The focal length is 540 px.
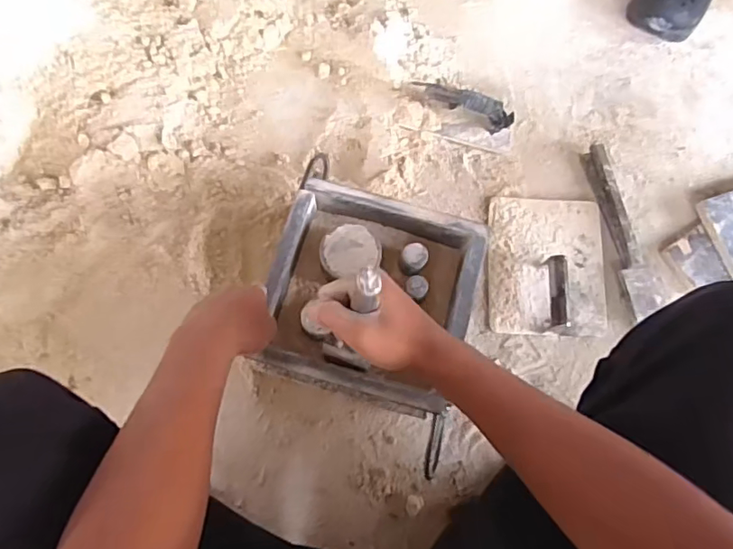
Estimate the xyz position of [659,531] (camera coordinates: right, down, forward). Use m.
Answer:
(0.167, 0.146, 0.307)

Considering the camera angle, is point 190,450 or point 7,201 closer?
point 190,450

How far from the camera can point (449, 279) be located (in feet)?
2.306

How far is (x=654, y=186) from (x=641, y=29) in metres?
0.250

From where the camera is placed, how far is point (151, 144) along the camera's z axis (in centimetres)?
76.2

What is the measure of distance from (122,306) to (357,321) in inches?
18.41

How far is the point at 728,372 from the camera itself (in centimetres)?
39.8

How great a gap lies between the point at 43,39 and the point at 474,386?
0.751 m

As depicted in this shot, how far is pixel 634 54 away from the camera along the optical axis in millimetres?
866

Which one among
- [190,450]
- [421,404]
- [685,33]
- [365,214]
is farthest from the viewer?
[685,33]

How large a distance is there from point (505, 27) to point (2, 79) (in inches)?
29.46

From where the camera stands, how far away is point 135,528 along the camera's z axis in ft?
0.963

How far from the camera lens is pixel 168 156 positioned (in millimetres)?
770

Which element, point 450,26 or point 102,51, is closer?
point 102,51

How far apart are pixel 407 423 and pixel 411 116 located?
1.475 feet

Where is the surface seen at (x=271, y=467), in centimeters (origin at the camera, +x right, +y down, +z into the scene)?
(-12.2, 24.7, 69.3)

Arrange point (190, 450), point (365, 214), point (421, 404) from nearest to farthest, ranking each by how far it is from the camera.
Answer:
point (190, 450) < point (421, 404) < point (365, 214)

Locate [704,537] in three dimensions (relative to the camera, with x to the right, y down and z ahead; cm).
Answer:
(18.7, 14.5, 29.8)

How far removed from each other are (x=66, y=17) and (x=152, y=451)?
2.274ft

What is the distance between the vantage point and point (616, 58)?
86.2 cm

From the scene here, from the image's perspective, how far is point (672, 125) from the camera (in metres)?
0.827

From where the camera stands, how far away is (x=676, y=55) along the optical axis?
878 millimetres

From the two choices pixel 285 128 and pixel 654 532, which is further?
pixel 285 128
